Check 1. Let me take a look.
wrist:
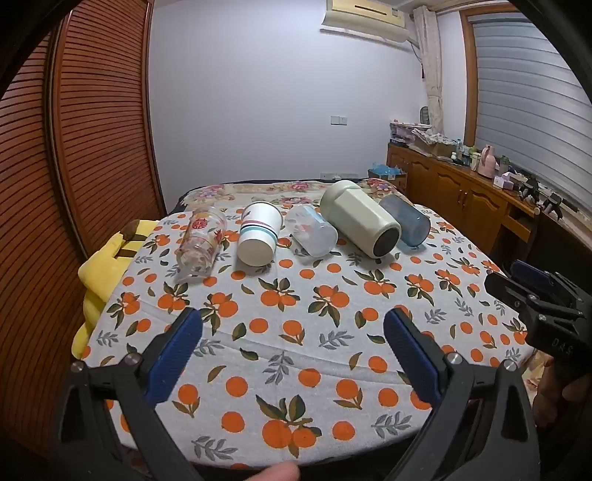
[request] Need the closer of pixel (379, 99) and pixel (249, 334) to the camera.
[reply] pixel (249, 334)
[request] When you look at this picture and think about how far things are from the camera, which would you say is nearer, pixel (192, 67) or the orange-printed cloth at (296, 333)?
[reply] orange-printed cloth at (296, 333)
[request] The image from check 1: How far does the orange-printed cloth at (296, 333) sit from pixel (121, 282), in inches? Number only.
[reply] 10.8
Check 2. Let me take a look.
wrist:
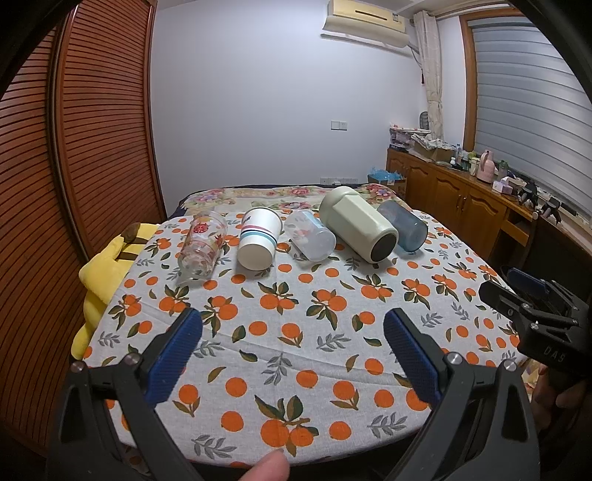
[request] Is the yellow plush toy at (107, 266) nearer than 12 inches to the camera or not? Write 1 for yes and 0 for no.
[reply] 0
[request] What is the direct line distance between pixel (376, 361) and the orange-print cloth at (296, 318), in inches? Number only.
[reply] 4.2
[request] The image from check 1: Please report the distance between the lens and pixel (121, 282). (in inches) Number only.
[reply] 10.8
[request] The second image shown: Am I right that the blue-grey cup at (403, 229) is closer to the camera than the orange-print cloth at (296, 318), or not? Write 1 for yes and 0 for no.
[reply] 0
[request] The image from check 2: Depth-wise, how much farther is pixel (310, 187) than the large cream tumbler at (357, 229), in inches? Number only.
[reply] 47.0
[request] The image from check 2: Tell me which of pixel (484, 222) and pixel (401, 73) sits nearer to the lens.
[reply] pixel (484, 222)
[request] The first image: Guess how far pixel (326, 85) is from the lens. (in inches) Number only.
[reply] 69.9
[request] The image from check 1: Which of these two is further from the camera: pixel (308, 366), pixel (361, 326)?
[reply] pixel (361, 326)
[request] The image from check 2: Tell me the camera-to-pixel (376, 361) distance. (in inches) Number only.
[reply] 8.0
